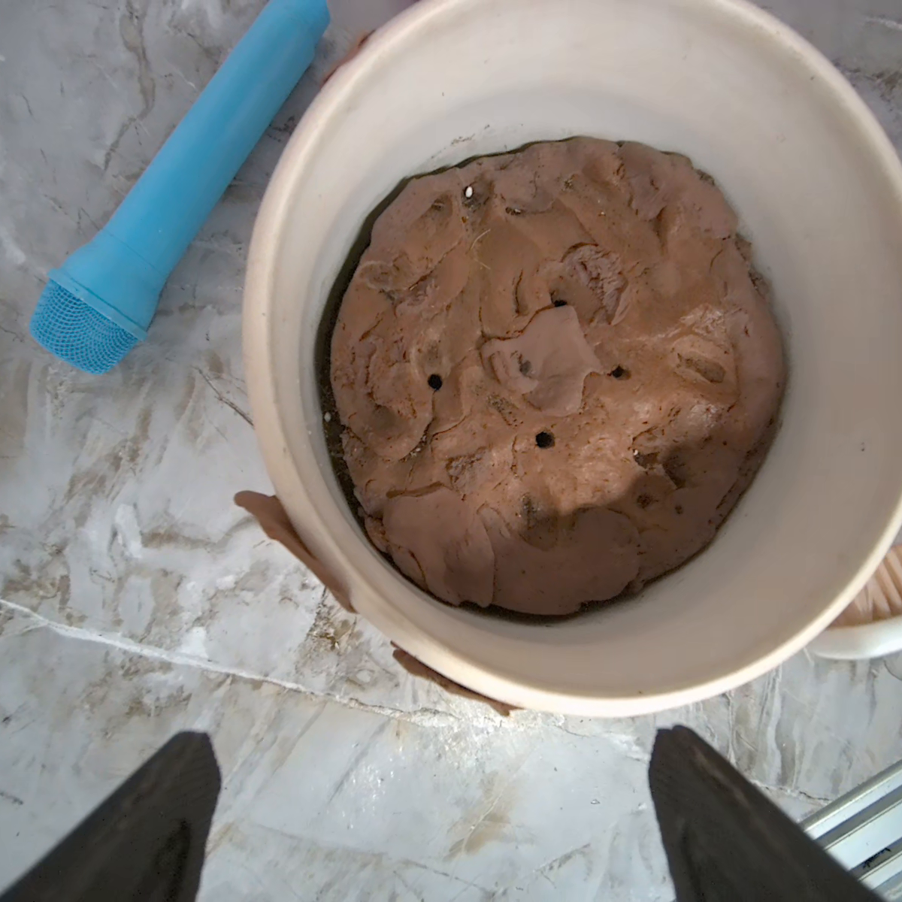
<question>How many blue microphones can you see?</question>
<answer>Just one</answer>
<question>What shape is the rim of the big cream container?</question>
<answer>The rim is round, like a circle.</answer>
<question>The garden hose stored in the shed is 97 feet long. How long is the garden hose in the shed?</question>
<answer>97 feet</answer>
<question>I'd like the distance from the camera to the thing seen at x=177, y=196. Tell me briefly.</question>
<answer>It's roughly 269 mm from the lens.</answer>
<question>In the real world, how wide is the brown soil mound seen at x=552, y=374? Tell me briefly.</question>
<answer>Probably around 171 mm.</answer>
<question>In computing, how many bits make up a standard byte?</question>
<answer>Eight bits</answer>
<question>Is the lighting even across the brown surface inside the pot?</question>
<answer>No, part of it is brightly lit while other parts are in shadow.</answer>
